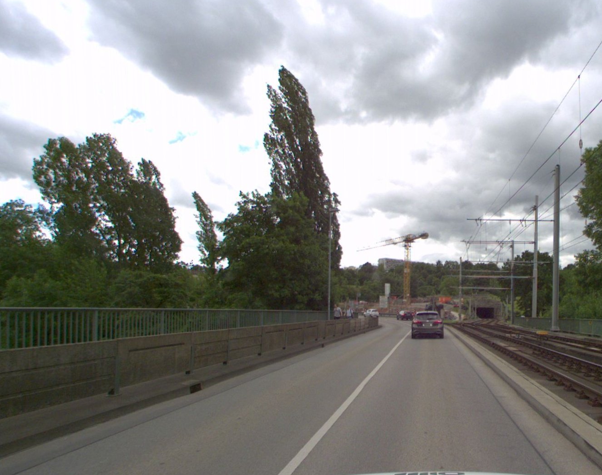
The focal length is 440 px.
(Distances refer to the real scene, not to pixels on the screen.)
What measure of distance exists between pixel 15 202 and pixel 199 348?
261 feet

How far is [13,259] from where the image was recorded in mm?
53366

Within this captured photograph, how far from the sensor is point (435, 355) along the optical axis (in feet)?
44.0

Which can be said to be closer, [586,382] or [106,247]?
[586,382]

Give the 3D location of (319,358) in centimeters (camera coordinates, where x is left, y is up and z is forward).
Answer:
(-59, -369, 1369)

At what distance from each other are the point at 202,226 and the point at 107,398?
62137 millimetres

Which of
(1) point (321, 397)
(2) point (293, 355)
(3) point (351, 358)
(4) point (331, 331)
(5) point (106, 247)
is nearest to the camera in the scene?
(1) point (321, 397)

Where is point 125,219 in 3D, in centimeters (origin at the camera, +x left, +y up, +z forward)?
(1722, 136, 5360)

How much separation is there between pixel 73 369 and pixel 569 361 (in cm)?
1153

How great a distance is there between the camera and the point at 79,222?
171 feet

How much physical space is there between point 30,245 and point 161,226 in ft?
45.1

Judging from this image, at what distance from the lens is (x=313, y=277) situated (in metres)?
34.0

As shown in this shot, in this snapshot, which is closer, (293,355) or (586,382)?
(586,382)

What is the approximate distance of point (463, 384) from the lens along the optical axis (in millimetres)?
7905

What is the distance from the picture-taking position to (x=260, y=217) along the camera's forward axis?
34535mm

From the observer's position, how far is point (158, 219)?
58228 mm

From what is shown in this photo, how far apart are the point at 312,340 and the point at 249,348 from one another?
694 centimetres

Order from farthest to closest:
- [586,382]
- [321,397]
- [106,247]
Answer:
[106,247]
[586,382]
[321,397]

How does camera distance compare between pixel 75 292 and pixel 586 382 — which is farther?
pixel 75 292

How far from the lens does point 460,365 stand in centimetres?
1078

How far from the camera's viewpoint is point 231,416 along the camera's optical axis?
6.44 metres

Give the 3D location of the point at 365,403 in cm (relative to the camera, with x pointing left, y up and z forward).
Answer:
(-100, -260, 676)

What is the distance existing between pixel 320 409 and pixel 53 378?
11.0 feet
